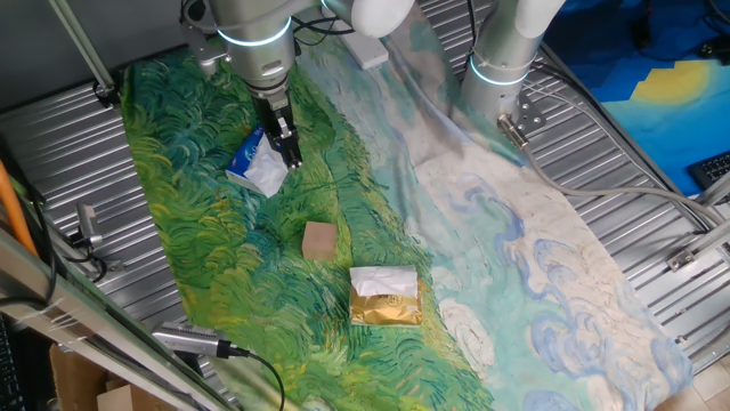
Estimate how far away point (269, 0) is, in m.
0.634
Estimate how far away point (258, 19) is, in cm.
64.9
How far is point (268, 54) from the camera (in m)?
0.704
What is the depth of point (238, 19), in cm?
64.4
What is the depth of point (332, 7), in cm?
65.0
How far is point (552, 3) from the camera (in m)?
0.909
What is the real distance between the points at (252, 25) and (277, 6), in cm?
3.9
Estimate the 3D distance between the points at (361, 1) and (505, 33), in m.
0.456
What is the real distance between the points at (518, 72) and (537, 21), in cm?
13.7
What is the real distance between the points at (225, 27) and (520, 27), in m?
0.543
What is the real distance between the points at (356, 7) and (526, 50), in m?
0.504
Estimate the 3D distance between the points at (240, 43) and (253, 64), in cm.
3.2
